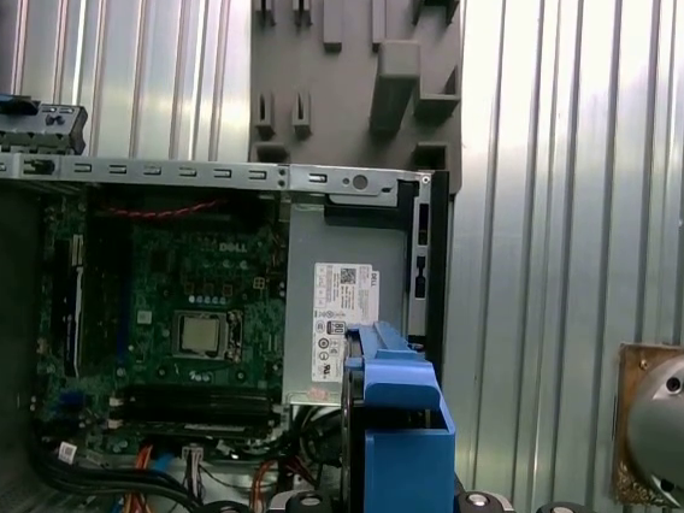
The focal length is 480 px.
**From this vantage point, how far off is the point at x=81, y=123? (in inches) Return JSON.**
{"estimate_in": 13.9}

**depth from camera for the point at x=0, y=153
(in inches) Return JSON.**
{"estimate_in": 12.0}

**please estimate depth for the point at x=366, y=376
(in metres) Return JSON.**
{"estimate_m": 0.110}

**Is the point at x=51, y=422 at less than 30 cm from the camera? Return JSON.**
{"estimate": false}

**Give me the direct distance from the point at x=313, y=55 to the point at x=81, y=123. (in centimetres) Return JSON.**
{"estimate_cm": 22.5}

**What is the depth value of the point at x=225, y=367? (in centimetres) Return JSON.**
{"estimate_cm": 44.7}

